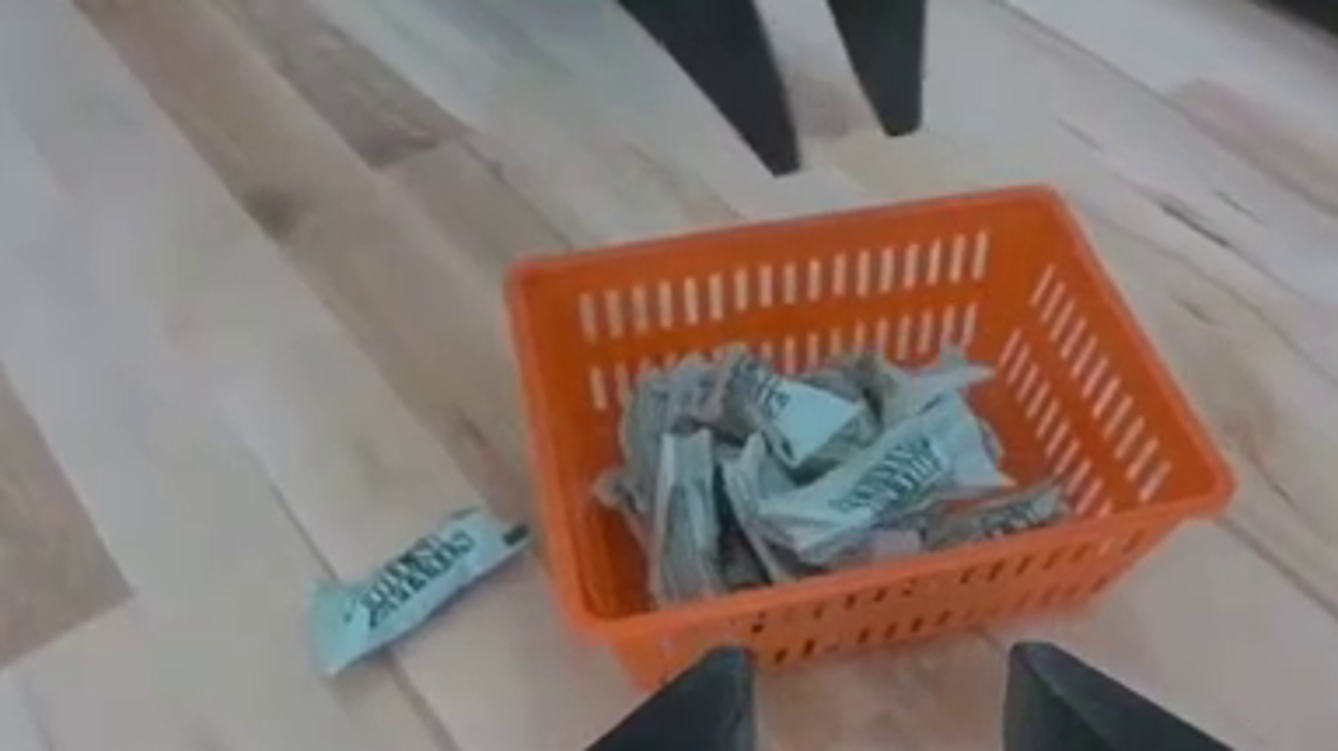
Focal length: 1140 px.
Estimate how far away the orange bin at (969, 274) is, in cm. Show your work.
Physical size ~ 11.4 cm
Edges: (839, 214), (908, 638)
Size in pixels = sqrt((908 - 839)**2 + (638 - 214)**2) = 430 px
Distance from the camera = focal length * physical size / size in pixels = 1140 * 11.4 / 430 = 30.2 cm
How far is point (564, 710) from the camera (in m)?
0.281
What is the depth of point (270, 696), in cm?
28.0
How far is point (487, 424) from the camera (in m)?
0.333
